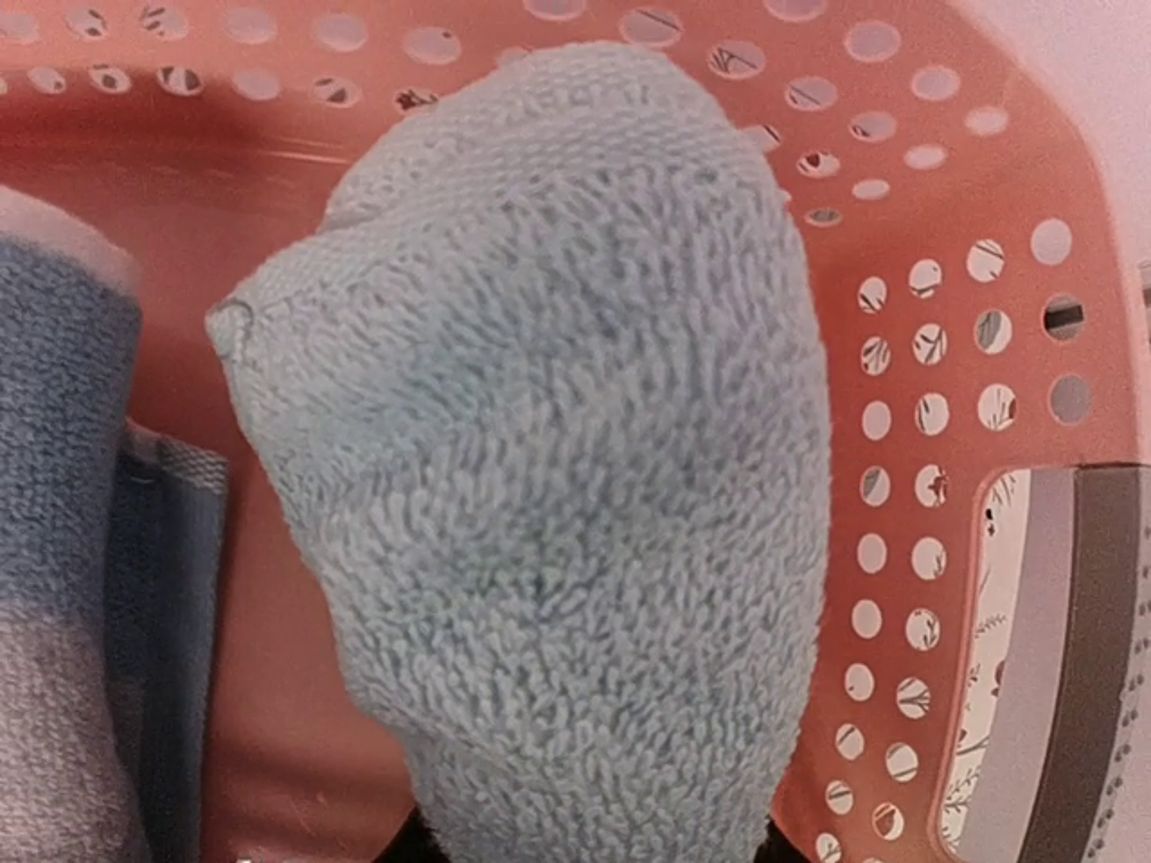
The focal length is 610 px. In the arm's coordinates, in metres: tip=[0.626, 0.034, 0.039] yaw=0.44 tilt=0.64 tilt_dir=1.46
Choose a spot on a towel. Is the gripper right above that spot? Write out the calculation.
Towel: pixel (529, 385)
Going straight down, the gripper lands at: (545, 701)
Error right in the image: about -0.021 m
Error up in the image: about 0.051 m
Image right, in the arm's axes = (cos(yaw), sin(yaw)) = (cos(0.44), sin(0.44)) = (0.905, 0.426)
Image up, in the arm's axes = (-sin(yaw), cos(yaw)) = (-0.426, 0.905)
Move = error right * image right + error up * image up = -0.021 * (0.905, 0.426) + 0.051 * (-0.426, 0.905) = (-0.041, 0.037) m
Target = tip + move = (0.626, 0.034) + (-0.041, 0.037) = (0.585, 0.071) m
Length of the move = sqrt((-0.041)^2 + 0.037^2) = 0.055 m
Lined up (within 0.02 m)? 0.055 >= 0.02, so no
